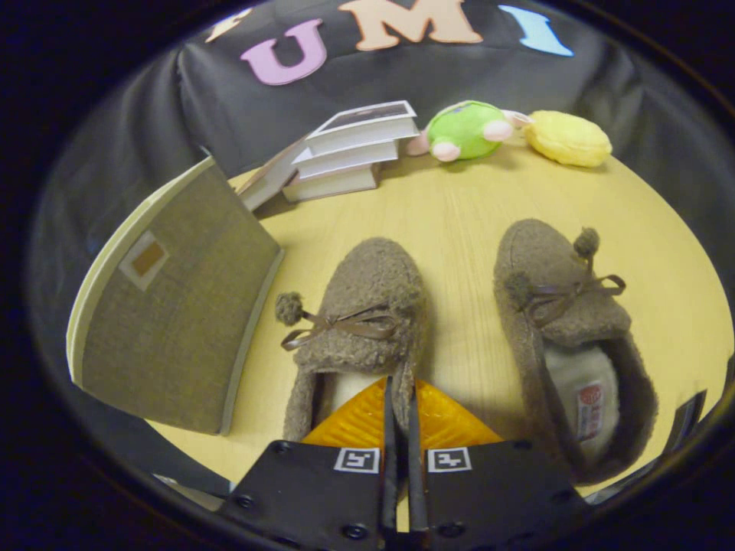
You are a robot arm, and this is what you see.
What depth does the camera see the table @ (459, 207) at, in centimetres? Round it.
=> 29 cm.
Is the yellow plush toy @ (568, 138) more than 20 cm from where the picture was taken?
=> Yes.
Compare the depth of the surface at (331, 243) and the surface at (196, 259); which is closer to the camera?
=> The surface at (196, 259).
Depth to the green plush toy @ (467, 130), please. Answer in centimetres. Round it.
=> 29 cm.
